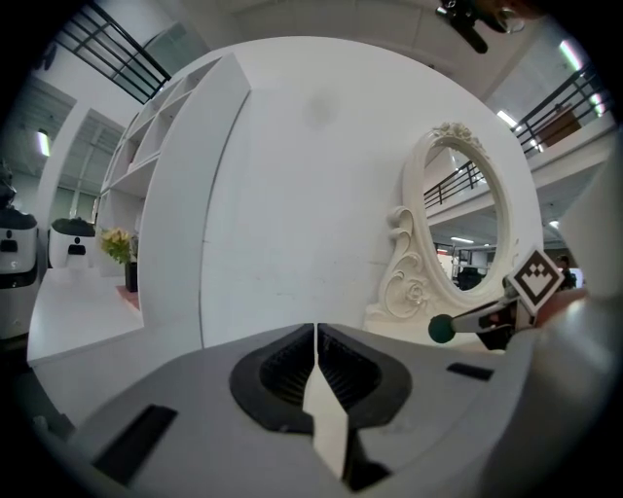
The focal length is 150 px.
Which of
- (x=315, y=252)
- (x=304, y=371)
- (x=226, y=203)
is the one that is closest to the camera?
(x=304, y=371)

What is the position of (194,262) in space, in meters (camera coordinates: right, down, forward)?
(-0.445, 0.047, 0.461)

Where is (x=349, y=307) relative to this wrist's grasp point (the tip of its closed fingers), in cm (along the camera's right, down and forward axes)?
(10.6, 12.6, 31.7)

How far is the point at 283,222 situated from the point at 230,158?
1.285ft

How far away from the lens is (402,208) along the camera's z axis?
0.36m

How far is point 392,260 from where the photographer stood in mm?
387

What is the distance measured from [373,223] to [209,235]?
59.1 centimetres

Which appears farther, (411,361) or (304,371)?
(304,371)

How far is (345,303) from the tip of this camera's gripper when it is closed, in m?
0.35

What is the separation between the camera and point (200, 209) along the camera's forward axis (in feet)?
1.53

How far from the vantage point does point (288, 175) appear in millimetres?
473

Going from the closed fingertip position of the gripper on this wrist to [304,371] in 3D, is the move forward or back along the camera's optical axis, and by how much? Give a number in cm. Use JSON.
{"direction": "back", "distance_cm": 2.3}

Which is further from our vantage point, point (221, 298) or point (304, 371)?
point (221, 298)

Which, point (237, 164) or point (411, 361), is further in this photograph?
point (237, 164)

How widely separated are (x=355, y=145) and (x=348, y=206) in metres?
0.24

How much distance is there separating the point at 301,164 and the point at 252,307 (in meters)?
0.53

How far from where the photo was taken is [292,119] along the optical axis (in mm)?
487

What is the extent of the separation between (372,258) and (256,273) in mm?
375

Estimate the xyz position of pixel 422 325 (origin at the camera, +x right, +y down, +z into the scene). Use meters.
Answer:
(0.318, 0.219, 0.338)

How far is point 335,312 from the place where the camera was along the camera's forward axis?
16.98 inches

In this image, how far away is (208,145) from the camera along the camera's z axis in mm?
430

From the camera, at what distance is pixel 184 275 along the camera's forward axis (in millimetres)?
417

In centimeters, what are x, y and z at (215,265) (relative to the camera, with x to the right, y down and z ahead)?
(-36.4, 5.8, 48.9)

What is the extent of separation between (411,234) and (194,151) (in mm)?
757

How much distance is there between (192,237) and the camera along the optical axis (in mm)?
445

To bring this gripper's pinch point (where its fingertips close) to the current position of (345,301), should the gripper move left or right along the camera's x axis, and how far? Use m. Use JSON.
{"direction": "right", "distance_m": 0.090}

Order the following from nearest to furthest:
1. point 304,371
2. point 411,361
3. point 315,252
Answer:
point 411,361
point 304,371
point 315,252
